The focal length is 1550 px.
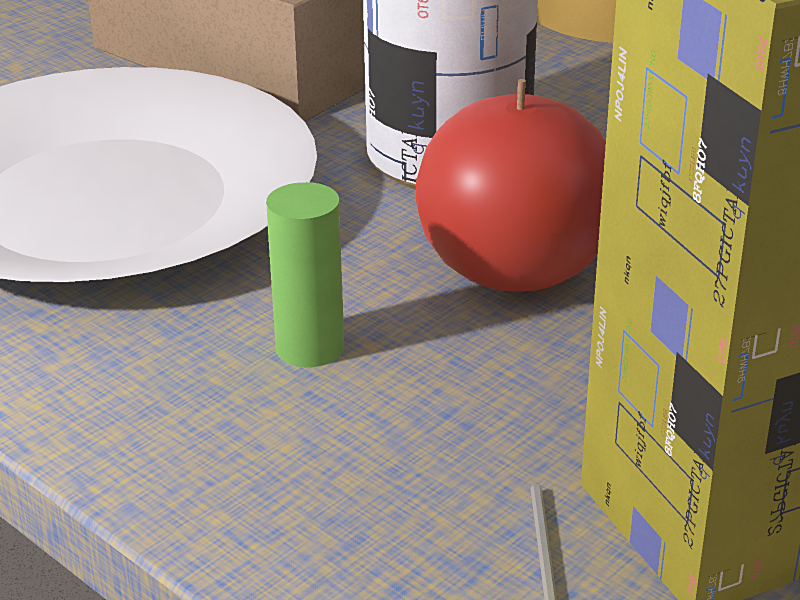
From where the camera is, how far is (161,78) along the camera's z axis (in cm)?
64.7

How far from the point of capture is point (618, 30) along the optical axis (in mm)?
373

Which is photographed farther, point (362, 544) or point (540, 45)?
point (540, 45)

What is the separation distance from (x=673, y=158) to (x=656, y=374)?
0.203 feet

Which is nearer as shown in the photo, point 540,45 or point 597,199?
point 597,199

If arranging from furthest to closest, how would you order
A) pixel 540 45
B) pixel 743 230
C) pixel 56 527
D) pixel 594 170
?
pixel 540 45 → pixel 594 170 → pixel 56 527 → pixel 743 230

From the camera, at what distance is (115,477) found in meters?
0.461

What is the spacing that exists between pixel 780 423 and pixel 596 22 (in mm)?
364

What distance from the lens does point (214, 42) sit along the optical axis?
65.9 centimetres

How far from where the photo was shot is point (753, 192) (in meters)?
0.338

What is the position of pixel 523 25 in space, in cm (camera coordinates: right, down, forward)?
(4.6, -10.1, 57.1)

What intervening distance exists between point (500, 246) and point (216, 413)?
0.107 m

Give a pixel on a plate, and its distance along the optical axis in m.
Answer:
(137, 170), 0.609 m

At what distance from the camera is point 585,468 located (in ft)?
1.475

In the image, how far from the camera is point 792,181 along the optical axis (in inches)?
13.45

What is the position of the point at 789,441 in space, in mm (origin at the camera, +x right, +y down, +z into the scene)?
(98, 36, 389)

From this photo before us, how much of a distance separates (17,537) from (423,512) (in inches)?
38.47

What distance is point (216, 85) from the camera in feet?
2.100
